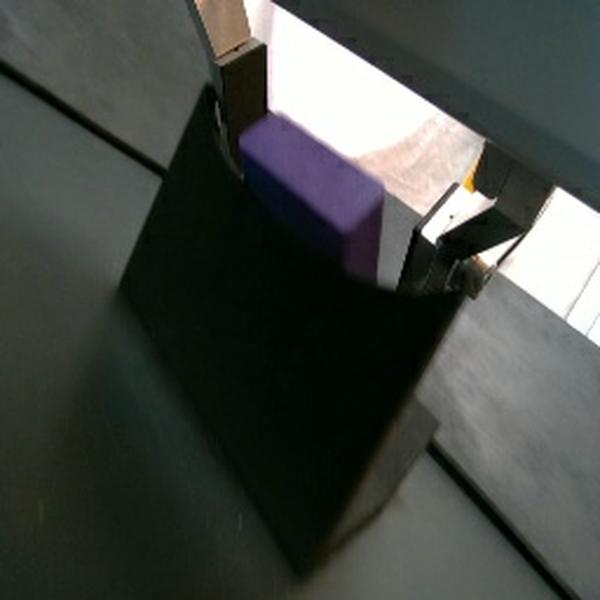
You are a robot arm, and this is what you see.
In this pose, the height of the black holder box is six centimetres.
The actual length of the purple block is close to six centimetres.
